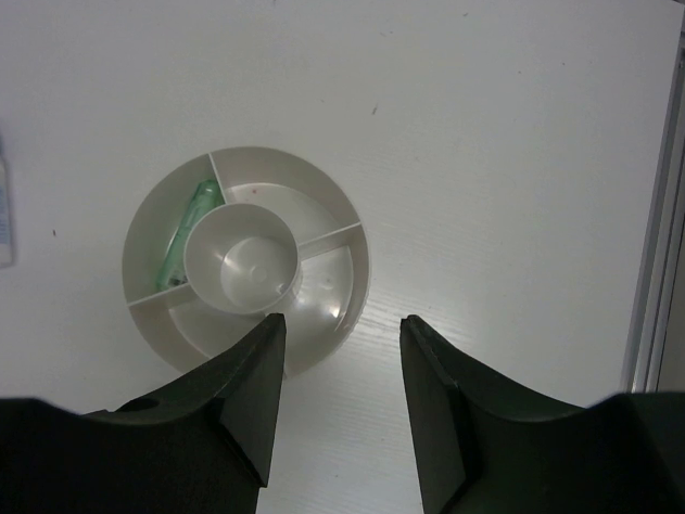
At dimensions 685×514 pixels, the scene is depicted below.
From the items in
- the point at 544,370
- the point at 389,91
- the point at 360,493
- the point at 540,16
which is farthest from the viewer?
the point at 540,16

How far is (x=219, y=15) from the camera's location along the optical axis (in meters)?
0.376

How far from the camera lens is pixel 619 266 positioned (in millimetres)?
377

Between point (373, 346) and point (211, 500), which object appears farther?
point (373, 346)

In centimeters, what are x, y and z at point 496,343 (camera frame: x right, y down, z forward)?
(13.0, 7.3, 35.7)

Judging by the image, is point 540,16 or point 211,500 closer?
point 211,500

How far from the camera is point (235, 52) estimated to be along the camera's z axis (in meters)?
0.373

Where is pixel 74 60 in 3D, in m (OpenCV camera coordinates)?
(-0.224, -0.164, 0.359)

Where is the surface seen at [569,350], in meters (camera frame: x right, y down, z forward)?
(0.196, 0.081, 0.361)

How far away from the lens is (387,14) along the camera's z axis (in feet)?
1.284

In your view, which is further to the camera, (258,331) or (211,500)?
(258,331)

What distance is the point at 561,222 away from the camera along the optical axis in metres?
0.378

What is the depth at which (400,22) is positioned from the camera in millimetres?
391

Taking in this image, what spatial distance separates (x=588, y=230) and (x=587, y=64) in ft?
0.535

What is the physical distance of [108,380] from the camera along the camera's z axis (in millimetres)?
325

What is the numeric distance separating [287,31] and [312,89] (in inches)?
2.30

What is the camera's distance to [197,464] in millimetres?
61

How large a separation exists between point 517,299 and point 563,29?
0.877 ft

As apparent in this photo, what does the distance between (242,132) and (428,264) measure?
0.192 meters

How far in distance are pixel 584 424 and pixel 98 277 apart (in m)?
0.365

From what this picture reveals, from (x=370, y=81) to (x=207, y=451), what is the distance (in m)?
0.368

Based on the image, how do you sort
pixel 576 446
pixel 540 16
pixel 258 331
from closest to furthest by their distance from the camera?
1. pixel 576 446
2. pixel 258 331
3. pixel 540 16

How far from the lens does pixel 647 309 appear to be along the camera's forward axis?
384 mm
